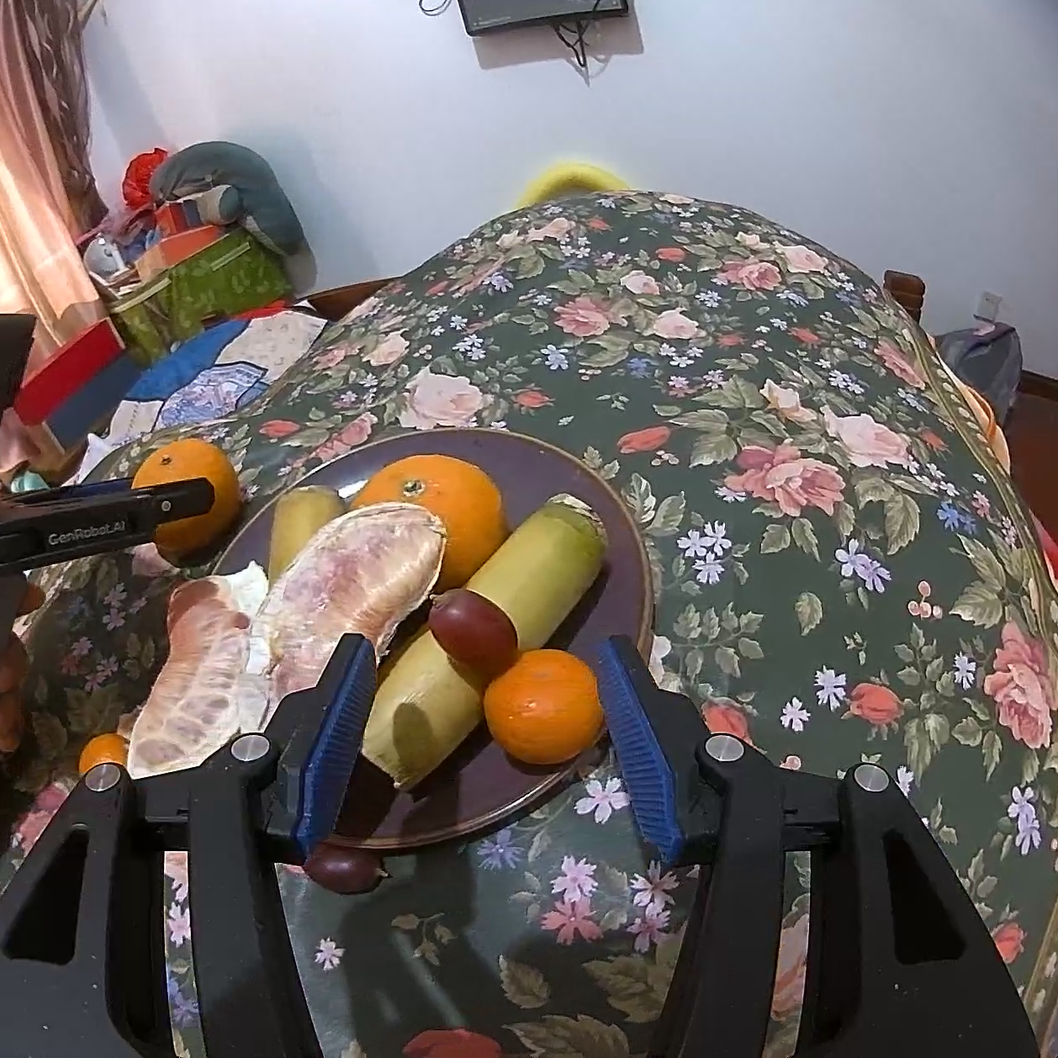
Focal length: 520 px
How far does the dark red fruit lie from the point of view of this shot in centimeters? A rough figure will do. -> 14cm
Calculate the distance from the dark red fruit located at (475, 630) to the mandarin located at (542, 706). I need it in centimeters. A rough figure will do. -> 3cm
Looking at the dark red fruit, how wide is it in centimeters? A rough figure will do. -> 3cm
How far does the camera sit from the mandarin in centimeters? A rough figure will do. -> 13cm
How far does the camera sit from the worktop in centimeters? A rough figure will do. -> 28cm
